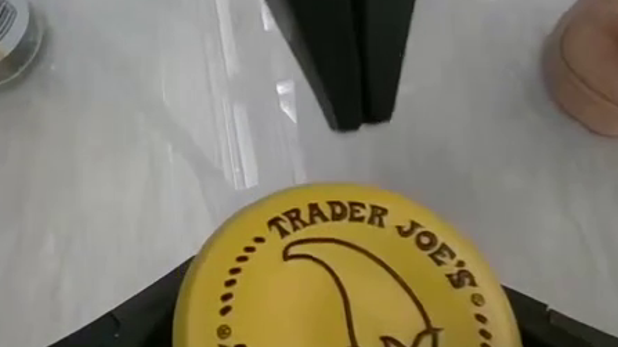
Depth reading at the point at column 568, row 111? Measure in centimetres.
Roughly 19 centimeters
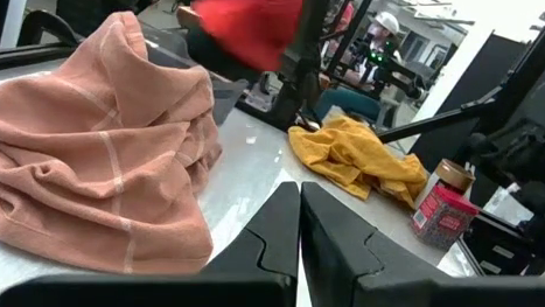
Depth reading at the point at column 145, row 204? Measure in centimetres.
Roughly 31 centimeters
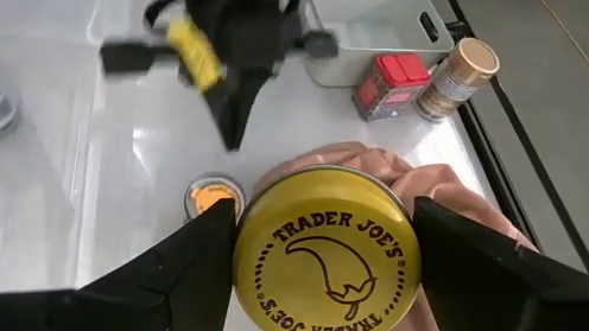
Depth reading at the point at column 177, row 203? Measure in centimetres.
Roughly 39 centimeters
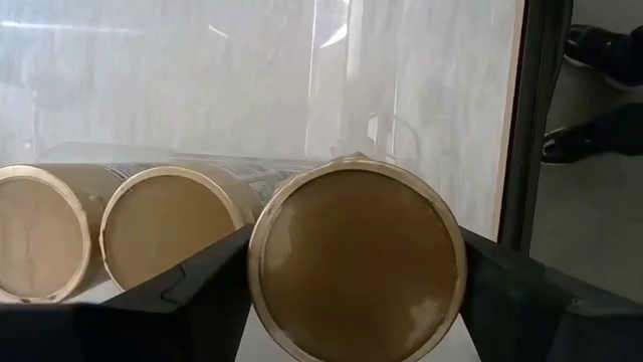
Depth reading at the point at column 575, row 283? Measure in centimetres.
Roughly 7 centimeters
